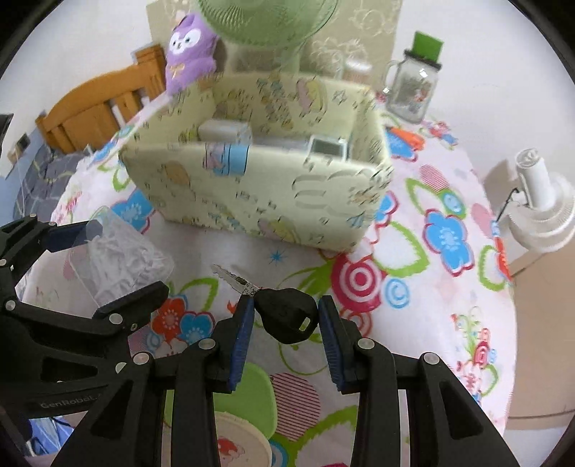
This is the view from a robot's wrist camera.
How far away does the floss box at [122, 259] sit from the point where this was shot (cm)? Reply in plain English.

11.9 cm or so.

Which of the key at [285, 317] and pixel [405, 197] is at the greater distance from the camera? Reply in plain English.

My answer is pixel [405, 197].

Find the depth of pixel [422, 172]. Use cm. Reply in plain English.

Pixel [422, 172] sits about 25.4 cm away.

Please compute the straight-line distance between the floss box at [122, 259] and pixel [382, 147]. Use cm. Reply in plain English.

Just about 18.6 cm.

Say whether pixel [217, 369] sits closer to the lens than pixel [222, 79] does.

Yep

If I'm looking through this camera, how far away is pixel [381, 78] (cm)? Reply in plain English.

36.8 cm or so.

How far away does pixel [360, 119] sit from the point where this was shot (cm)? Reply in plain English.

Looks like 18.5 cm.

Could you estimate how far pixel [382, 147] is from the camera (cm)? Reply in plain English.

That's 12.1 cm.

